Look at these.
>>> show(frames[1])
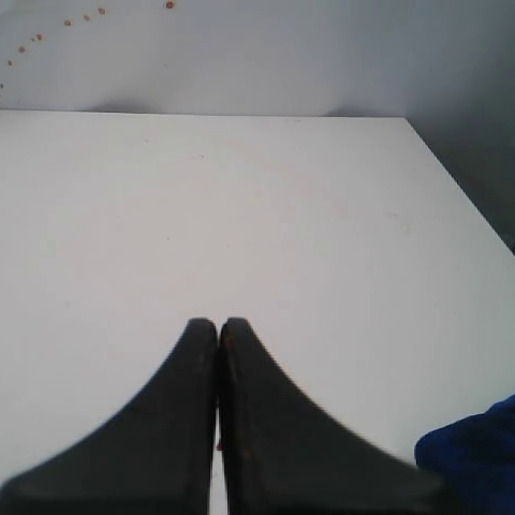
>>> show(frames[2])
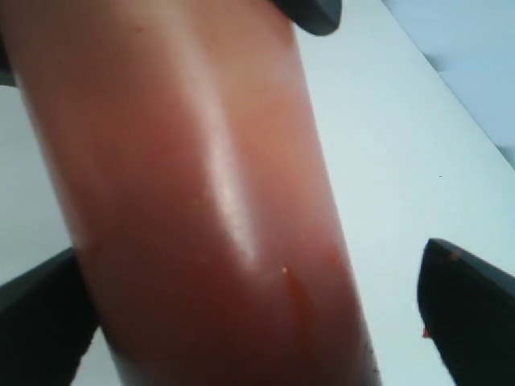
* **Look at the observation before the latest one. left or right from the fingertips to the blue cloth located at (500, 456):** right
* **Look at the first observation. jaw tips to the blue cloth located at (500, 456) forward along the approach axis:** 13 cm
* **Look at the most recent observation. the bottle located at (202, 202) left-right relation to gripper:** left
